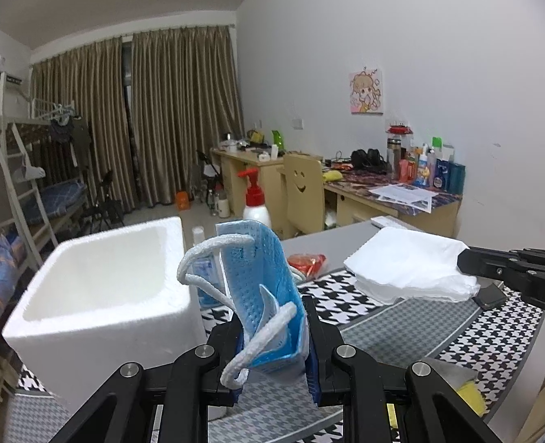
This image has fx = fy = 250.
### Who's farther from the camera here, the point at (340, 417) or the point at (275, 87)? Answer in a sentence.
The point at (275, 87) lies farther out.

### is the point at (405, 255) closer than 30 cm to the camera
Yes.

### camera distance: the point at (402, 388) less than the point at (291, 426)?
Yes.

### How far back from the lens is the point at (186, 184)? Answer in centimetres. Tell me briefly.
358.4 cm, roughly.

### What's the spatial distance between the point at (363, 326) and the point at (291, 426)? Answer in centimetres. Tell me briefly.
Roughly 17.8 cm.

### Need depth of the point at (363, 326) from the camera. Answer in centimetres. Tell me briefly.
31.6 cm.

### distance from the point at (402, 388) to the point at (340, 417)? Answer in centimetres. Tell me briefly.
20.0 cm

